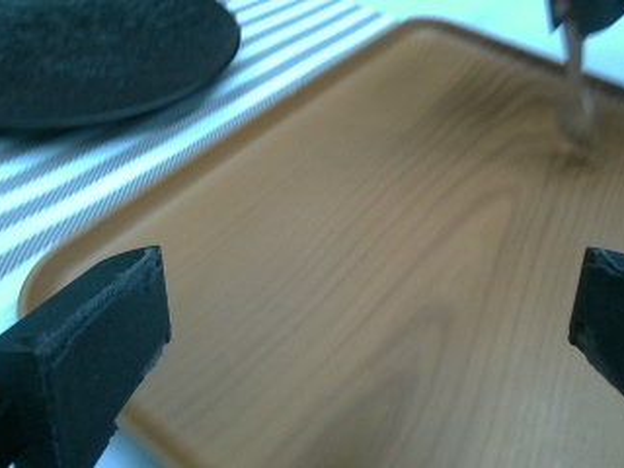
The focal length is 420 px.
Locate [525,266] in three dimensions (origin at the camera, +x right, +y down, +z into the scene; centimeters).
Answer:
(10.5, 1.6, 20.3)

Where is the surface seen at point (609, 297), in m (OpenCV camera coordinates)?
(0.055, 0.012, 0.076)

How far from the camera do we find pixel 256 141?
9.77 inches

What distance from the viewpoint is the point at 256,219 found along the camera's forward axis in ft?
0.691

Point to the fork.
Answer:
(580, 96)

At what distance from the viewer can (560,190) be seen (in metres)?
0.242

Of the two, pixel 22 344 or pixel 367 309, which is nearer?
pixel 22 344

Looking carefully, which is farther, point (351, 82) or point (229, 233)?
point (351, 82)

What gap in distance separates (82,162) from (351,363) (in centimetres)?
17.8

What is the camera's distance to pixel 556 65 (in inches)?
13.11

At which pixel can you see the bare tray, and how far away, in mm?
[357, 244], 205 mm

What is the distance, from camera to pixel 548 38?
0.386 m

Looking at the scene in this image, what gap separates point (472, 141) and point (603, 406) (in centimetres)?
16.6

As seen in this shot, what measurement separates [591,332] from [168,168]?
0.211 m

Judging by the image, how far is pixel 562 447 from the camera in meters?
0.149

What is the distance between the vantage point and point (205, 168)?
22.7 cm

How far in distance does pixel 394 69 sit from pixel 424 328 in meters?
0.218

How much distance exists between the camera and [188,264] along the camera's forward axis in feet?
0.625

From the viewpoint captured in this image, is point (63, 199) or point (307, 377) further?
point (63, 199)
